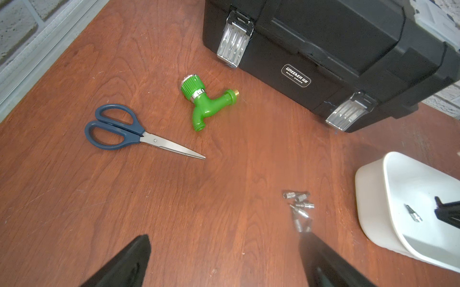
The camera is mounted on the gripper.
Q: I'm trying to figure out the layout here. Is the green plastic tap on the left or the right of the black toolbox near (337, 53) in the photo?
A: left
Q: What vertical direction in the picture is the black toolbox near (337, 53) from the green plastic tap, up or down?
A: up
